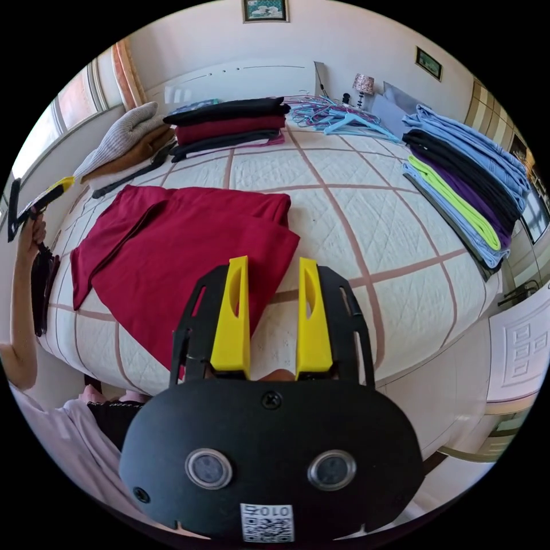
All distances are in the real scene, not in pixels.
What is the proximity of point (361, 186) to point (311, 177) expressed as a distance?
109 millimetres

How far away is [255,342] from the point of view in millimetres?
175

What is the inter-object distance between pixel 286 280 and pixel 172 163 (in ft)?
1.73

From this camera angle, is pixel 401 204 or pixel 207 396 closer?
pixel 207 396

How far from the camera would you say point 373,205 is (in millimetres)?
256

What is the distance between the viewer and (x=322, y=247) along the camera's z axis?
0.715ft

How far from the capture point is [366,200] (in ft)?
0.86

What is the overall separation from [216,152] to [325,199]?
36.3 cm

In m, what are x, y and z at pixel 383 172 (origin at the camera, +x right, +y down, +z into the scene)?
(0.296, -0.295, 0.318)

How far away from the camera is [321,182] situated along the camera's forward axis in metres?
0.28

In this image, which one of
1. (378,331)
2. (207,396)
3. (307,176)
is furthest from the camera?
(307,176)

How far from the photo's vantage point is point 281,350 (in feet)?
0.57

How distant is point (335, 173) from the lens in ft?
0.98

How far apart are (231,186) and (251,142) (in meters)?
0.21

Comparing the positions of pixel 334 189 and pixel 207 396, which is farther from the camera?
pixel 334 189

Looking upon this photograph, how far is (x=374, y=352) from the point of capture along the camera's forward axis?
0.17 metres

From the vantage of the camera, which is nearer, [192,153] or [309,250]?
[309,250]

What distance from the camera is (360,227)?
232 mm

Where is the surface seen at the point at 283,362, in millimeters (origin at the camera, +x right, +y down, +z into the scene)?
(10, 95, 172)

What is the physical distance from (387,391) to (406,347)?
2.466 feet

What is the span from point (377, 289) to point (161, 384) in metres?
0.32

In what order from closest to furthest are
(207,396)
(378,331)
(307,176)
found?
(207,396) → (378,331) → (307,176)

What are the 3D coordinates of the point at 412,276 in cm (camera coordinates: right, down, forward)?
(21.4, -0.7, 19.7)
